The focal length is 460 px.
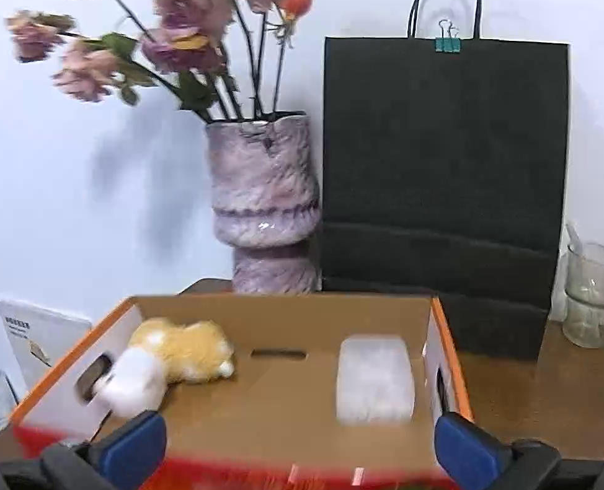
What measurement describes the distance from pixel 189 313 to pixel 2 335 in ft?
3.299

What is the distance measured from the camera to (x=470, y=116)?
1.308 ft

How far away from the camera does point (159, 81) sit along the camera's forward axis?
0.472 m

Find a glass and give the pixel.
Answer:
(590,302)

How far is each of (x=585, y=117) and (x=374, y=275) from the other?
1.006 feet

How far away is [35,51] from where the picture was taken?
0.457 meters

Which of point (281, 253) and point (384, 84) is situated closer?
point (384, 84)

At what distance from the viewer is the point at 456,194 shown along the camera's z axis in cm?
42.5

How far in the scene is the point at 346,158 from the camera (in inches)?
18.13

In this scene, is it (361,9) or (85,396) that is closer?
(85,396)

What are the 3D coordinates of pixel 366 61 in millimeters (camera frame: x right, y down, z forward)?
(62, -183, 429)

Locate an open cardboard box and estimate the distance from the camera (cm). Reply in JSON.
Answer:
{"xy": [447, 352], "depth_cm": 33.5}

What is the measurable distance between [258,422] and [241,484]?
126 mm

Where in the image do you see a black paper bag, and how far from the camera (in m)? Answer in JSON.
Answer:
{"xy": [444, 172], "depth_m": 0.425}

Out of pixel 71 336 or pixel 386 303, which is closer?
pixel 386 303

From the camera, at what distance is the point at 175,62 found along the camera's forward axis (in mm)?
394

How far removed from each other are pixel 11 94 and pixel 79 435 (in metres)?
0.783

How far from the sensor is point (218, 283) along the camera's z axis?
2.161 feet

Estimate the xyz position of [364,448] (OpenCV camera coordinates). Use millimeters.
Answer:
(48, 155, 327)

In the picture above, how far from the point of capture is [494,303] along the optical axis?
1.415ft

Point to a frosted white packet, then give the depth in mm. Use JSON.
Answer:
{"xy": [374, 380], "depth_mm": 353}
